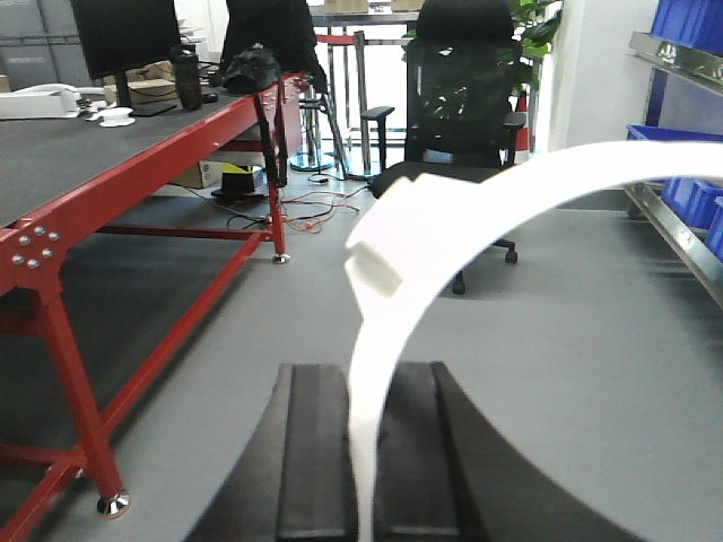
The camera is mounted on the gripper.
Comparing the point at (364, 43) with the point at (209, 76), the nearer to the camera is the point at (209, 76).
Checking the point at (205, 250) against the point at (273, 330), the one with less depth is the point at (273, 330).
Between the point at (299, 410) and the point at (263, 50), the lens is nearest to the point at (299, 410).
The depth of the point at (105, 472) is 4.4 ft.
